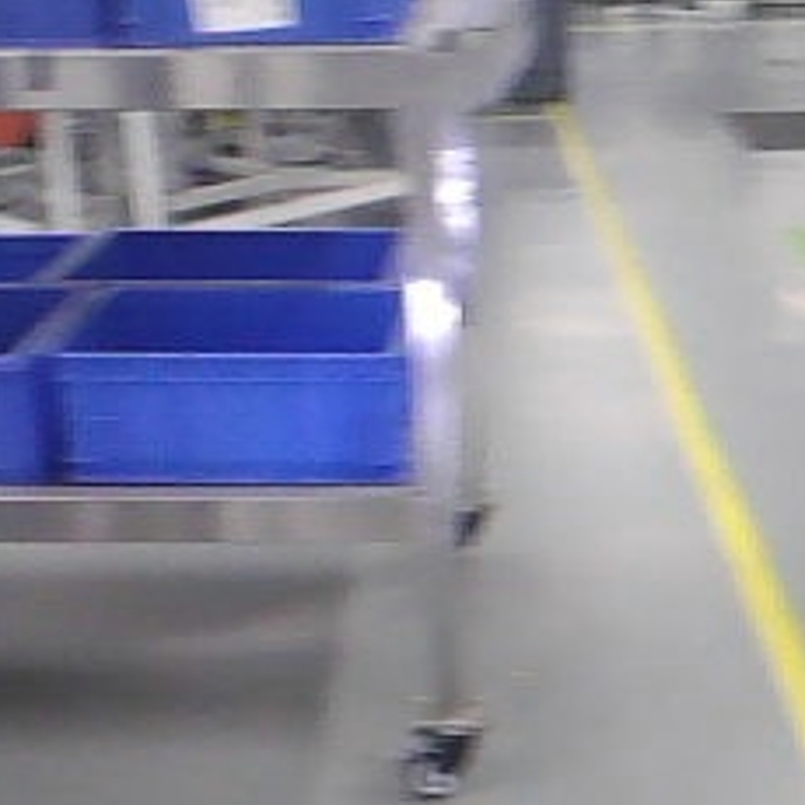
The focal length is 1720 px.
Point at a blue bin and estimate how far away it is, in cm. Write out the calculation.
Location: (208, 379)
Edge pixels: (57, 386), (411, 386)
Size in the image = 411 - 57 = 354 px
True size ≈ 40.1 cm
Distance from the camera = focal length · true size / size in the image = 1720 · 40.1 / 354 = 194.8 cm
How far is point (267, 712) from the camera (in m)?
2.301
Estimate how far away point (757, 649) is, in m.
2.476
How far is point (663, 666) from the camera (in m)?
2.417
